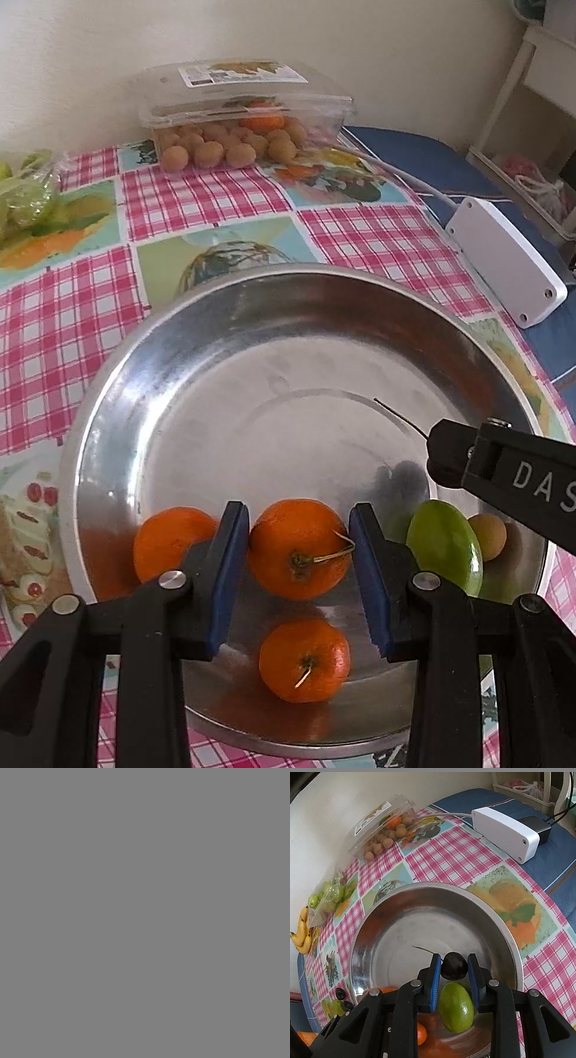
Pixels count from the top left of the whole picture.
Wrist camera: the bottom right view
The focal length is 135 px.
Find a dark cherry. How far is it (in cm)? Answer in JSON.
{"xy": [455, 966], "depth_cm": 11.7}
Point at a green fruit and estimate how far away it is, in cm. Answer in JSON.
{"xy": [456, 1007], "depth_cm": 10.8}
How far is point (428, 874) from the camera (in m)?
0.20
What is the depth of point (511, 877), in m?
0.16
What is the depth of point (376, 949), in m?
0.18
